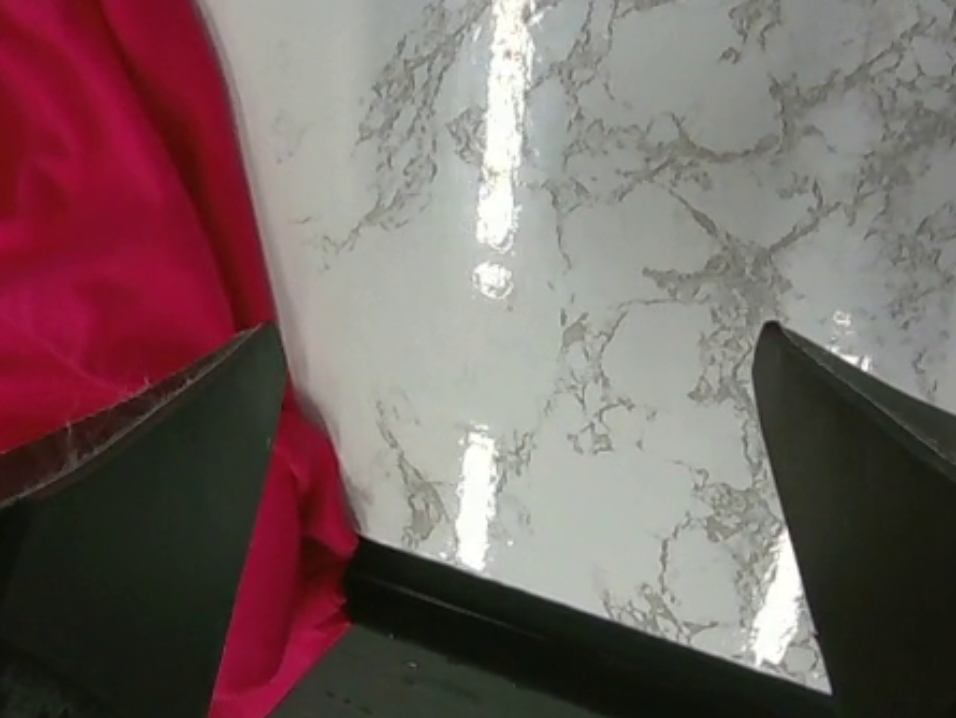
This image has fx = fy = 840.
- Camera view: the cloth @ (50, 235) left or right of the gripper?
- Left
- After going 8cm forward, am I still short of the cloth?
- Nope
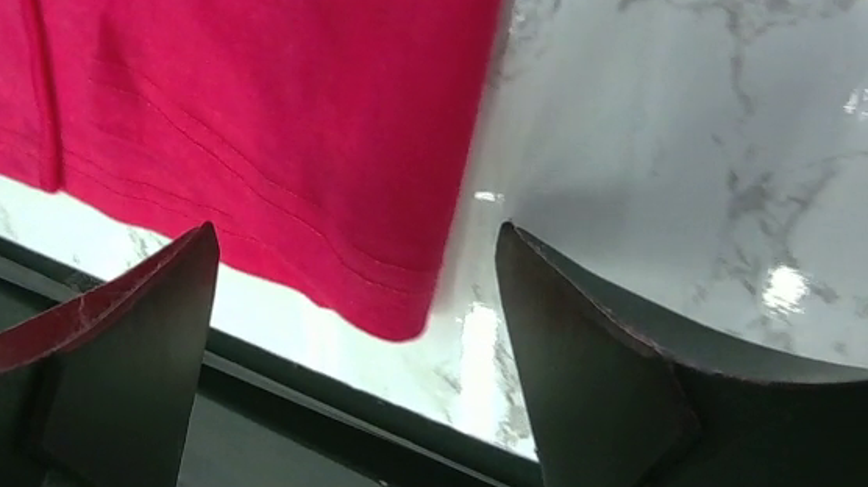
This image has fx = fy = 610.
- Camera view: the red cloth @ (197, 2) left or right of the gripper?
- Left
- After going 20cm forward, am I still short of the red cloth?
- Nope
